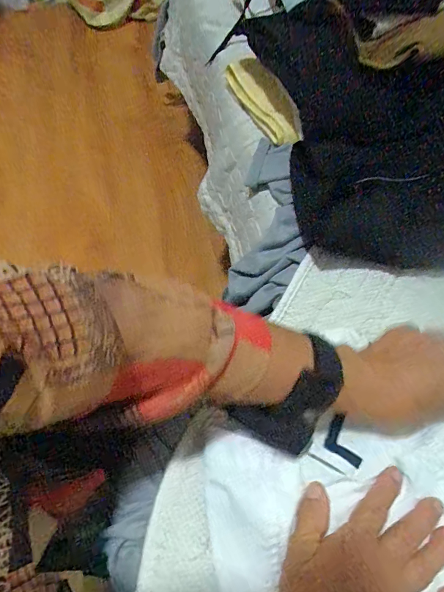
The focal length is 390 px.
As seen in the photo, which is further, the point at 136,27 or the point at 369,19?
the point at 136,27

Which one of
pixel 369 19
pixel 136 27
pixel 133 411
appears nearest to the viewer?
pixel 133 411

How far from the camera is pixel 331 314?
0.419 meters

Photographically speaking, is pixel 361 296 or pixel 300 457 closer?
pixel 300 457

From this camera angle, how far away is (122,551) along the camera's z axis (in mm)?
315

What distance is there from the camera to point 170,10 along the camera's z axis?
2.704ft

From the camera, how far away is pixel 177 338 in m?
0.238

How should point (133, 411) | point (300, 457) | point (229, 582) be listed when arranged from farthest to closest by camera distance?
point (300, 457) > point (229, 582) > point (133, 411)

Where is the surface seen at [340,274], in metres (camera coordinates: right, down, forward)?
(0.129, -0.023, 0.429)

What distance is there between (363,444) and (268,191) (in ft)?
1.040

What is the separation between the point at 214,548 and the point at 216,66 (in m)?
0.656

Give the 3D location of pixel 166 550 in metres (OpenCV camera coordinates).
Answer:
(-0.043, 0.197, 0.305)

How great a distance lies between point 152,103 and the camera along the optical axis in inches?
42.15

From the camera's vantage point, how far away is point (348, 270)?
1.412 feet

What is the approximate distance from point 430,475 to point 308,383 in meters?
0.136

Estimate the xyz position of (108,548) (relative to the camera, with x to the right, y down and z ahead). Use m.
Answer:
(-0.093, 0.207, 0.322)

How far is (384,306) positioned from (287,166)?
20.7 cm

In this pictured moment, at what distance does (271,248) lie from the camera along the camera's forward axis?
45.4 cm

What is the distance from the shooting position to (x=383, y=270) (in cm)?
43.7

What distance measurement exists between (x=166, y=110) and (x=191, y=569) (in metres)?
1.090

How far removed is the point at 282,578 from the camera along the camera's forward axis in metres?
0.292

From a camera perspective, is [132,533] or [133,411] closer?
[133,411]

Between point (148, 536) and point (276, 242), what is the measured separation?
0.313m
